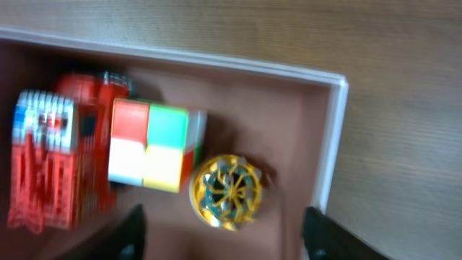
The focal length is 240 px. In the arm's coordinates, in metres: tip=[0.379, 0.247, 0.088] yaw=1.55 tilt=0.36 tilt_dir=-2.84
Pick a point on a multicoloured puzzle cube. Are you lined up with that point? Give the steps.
Multicoloured puzzle cube: at (157, 131)
Spot straight below the gripper: (241, 171)
Offset right in the picture ≈ -0.049 m
Offset up in the picture ≈ 0.029 m
Picture right, in the arm's axes = (cos(yaw), sin(yaw)) = (cos(1.55), sin(1.55)) = (0.021, 1.000)
Picture up, in the arm's axes = (-sin(yaw), cos(yaw)) = (-1.000, 0.021)
Move = offset right * picture right + offset up * picture up = -0.049 * (0.021, 1.000) + 0.029 * (-1.000, 0.021) = (-0.030, -0.048) m
New position = tip + move = (0.379, 0.247) + (-0.030, -0.048) = (0.349, 0.199) m
Length of the move = sqrt((-0.030)^2 + (-0.048)^2) = 0.057 m
Lined up (within 0.02 m)? 0.057 >= 0.02, so no
